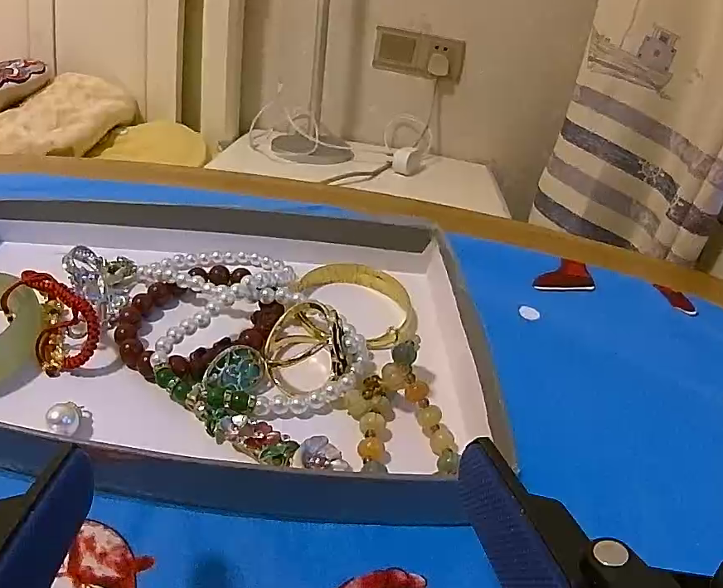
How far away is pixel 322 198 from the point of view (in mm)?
383

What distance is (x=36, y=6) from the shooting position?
855mm

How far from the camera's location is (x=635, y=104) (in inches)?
24.50

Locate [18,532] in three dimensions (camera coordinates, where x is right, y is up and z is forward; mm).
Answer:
(-55, -40, 63)

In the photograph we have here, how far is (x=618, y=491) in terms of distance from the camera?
0.629ft

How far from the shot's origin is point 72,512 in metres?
0.084

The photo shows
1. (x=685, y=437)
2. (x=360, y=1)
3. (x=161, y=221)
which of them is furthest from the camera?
(x=360, y=1)

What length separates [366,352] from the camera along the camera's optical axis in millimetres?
223

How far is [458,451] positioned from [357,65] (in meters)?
0.921

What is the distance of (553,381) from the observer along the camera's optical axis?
0.801 ft

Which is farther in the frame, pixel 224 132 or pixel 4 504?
pixel 224 132

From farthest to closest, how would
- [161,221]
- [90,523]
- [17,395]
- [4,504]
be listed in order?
[161,221], [17,395], [90,523], [4,504]

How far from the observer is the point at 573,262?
348 mm

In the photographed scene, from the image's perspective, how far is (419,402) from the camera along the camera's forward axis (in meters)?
0.199

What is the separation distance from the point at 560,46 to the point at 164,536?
1054 millimetres

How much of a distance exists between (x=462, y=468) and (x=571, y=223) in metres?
0.686

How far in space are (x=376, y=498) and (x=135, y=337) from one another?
130mm

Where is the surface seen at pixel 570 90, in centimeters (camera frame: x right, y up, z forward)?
(44.2, 41.4, 93.5)

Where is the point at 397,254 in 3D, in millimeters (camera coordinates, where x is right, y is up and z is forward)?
(21, 23, 297)

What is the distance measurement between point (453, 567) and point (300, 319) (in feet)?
0.431

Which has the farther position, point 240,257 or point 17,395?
point 240,257

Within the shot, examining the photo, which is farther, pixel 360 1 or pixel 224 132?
pixel 224 132

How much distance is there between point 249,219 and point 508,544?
23.6 cm
